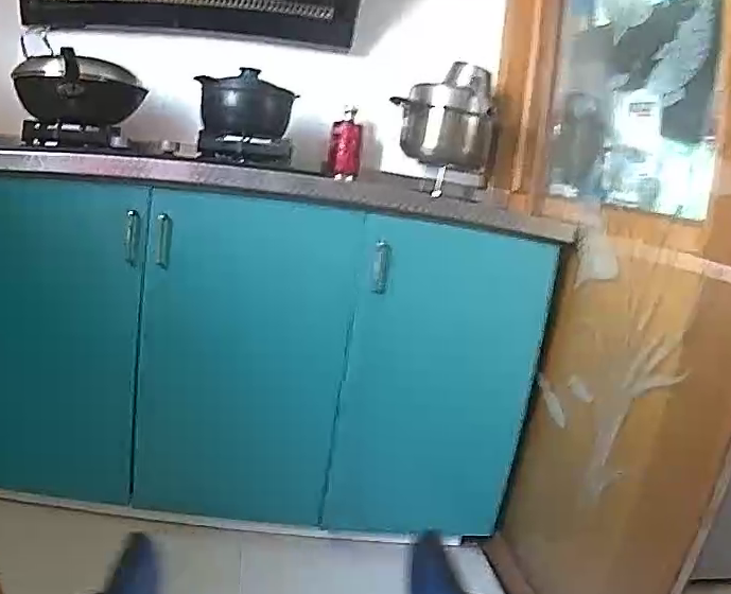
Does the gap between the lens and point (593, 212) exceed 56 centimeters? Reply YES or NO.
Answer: YES
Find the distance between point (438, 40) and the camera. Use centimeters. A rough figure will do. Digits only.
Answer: 180
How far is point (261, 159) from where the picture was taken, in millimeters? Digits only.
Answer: 1474
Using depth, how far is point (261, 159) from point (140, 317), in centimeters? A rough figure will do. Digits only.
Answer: 47
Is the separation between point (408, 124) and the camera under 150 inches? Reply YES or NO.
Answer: YES
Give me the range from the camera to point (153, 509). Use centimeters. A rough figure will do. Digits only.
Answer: 136
